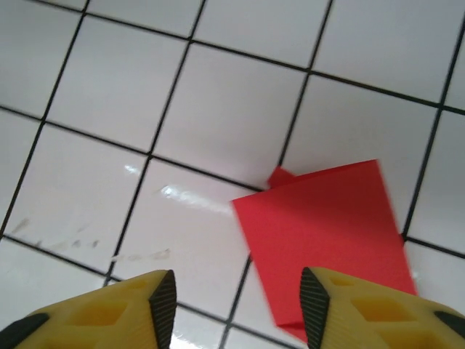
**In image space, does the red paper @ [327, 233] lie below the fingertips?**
No.

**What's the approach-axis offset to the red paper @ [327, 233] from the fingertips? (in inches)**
It's 3.2 inches.

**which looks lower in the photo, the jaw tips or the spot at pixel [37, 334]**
The spot at pixel [37, 334] is lower in the photo.

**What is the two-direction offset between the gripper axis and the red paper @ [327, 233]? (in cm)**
Move 5.9 centimetres right and 4.2 centimetres down.

